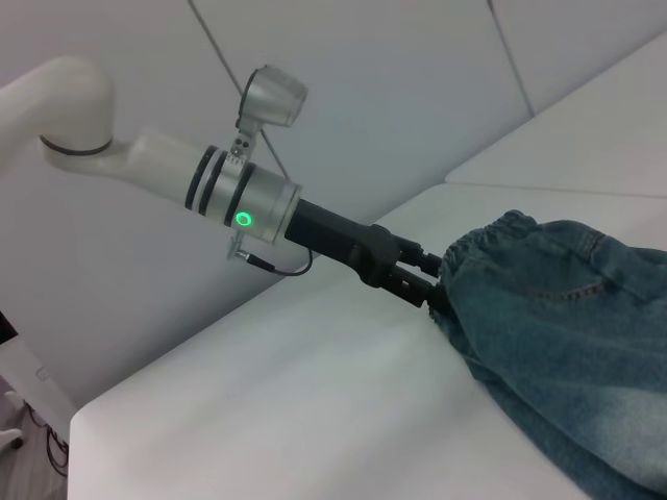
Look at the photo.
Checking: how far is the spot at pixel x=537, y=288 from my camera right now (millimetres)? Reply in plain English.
Somewhere near 512 mm.
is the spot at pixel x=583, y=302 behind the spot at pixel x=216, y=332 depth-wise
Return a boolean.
False
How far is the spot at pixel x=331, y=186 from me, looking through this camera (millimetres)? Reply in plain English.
876 mm.
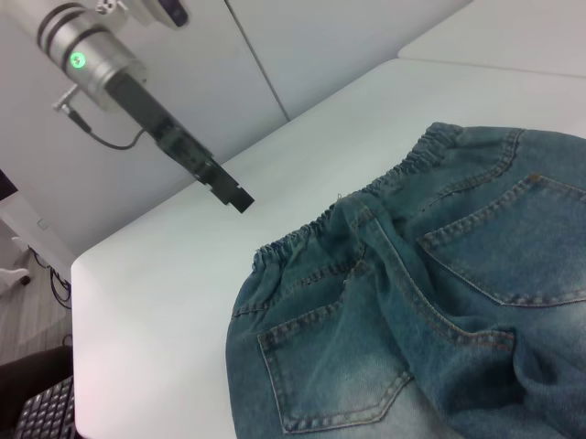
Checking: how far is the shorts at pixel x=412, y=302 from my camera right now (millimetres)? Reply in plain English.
Somewhere near 371 mm.
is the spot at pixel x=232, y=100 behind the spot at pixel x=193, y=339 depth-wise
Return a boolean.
True
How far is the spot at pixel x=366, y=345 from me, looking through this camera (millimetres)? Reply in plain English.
387 mm.
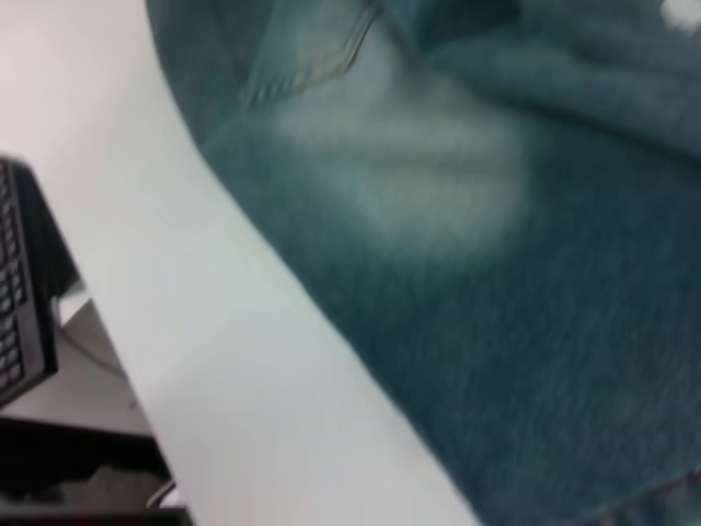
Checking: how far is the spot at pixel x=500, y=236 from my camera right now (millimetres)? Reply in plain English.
Somewhere near 267 mm.
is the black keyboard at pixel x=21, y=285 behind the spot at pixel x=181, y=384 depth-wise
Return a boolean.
True
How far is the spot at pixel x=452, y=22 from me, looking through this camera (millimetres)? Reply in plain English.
306 mm.
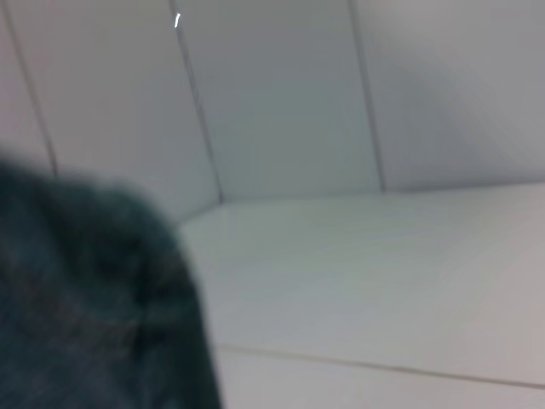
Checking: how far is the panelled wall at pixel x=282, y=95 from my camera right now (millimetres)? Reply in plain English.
Somewhere near 946 mm.
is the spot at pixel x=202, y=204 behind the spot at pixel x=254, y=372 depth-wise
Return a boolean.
True
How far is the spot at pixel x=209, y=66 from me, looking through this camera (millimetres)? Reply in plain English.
1006 mm.
